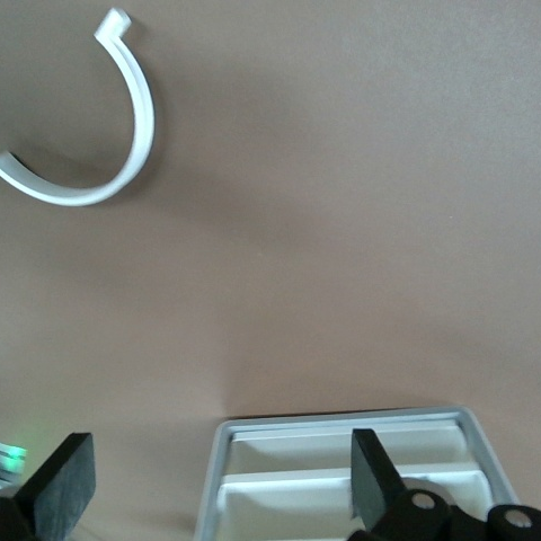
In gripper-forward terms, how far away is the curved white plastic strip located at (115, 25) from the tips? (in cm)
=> That'd be 18.6 centimeters.
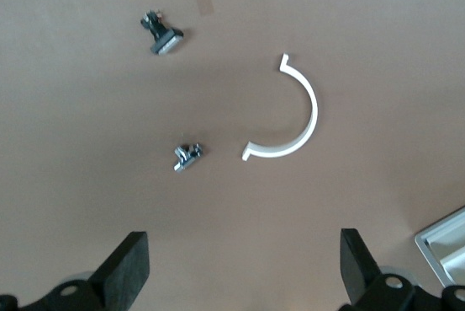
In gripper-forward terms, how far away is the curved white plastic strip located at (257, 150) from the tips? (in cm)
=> That'd be 40.0 centimeters.
